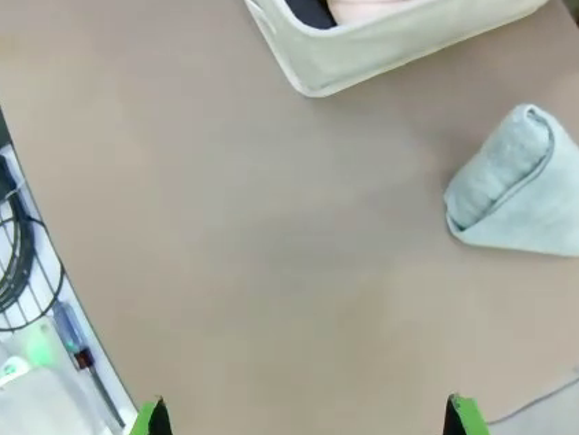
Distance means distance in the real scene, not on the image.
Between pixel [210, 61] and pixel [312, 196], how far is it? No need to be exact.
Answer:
17 cm
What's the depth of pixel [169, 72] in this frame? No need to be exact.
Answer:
47 cm
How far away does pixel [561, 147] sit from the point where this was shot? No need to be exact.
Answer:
26 cm
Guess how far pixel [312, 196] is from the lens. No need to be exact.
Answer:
46 cm
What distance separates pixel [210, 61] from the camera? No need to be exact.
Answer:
47 cm
